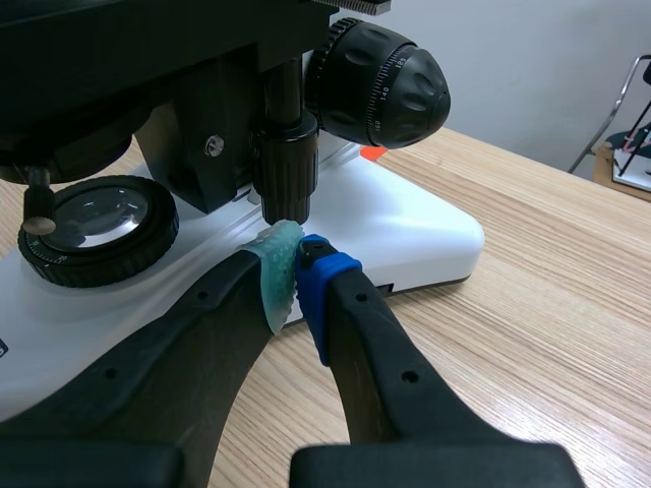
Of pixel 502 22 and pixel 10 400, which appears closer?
pixel 10 400

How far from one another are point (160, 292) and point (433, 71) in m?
0.15

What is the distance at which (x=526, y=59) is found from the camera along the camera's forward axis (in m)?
1.04

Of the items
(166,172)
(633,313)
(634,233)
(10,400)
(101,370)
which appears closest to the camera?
(101,370)

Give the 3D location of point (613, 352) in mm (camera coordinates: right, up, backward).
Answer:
(168, -66, -233)

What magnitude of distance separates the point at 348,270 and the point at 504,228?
9.51 inches

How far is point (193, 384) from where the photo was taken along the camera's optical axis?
78 millimetres

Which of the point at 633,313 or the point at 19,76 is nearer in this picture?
the point at 19,76

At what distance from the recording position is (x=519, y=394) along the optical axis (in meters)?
0.21

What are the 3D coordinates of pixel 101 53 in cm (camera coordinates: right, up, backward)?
(-5.0, 4.1, -8.5)

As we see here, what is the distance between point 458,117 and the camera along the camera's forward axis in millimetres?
1205

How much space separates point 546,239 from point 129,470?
1.050 feet

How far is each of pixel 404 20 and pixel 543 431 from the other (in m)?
1.14

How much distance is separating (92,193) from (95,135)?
83mm

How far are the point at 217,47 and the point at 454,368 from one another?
0.647 ft

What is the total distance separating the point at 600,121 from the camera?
1.06m

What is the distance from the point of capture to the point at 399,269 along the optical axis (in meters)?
0.23

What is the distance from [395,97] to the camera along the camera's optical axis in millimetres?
169

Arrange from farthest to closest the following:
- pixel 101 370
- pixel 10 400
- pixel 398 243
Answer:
1. pixel 398 243
2. pixel 10 400
3. pixel 101 370

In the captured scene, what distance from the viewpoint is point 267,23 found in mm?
115

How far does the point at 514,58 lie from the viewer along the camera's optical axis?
1045 mm

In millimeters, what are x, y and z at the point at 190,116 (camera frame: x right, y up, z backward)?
(-55, 49, -155)

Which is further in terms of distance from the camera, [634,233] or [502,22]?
[502,22]
